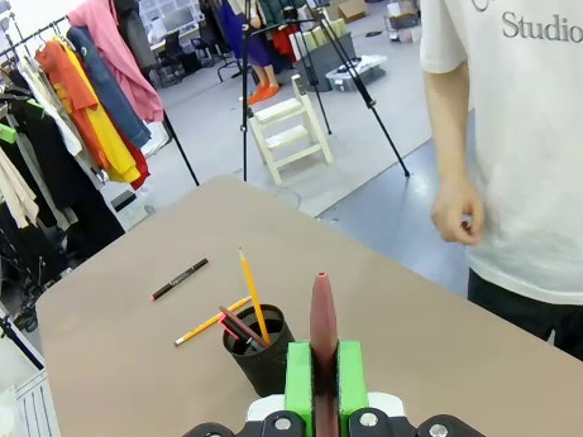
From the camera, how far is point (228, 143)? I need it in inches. 160.3 inches, roughly.
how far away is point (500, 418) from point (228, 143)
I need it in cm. They're about 382.8 centimetres apart.
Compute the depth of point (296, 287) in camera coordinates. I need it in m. Approximately 0.742 metres.
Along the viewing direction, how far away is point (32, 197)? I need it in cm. 191.7 centimetres from the camera.
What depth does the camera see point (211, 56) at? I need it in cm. Approximately 644.2 centimetres.
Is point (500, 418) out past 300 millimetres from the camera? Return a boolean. True
